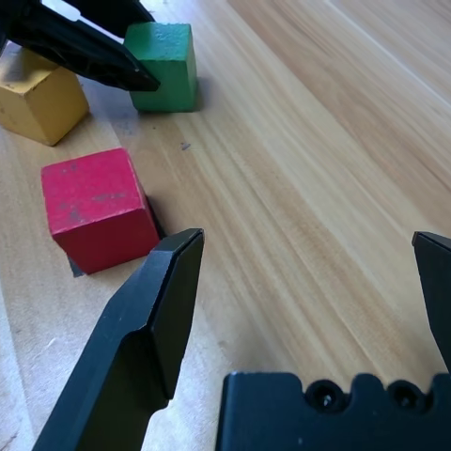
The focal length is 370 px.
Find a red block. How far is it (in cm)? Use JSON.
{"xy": [96, 208], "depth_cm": 16.0}
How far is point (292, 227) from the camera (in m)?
0.206
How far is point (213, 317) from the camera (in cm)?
17.6
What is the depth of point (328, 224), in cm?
20.9
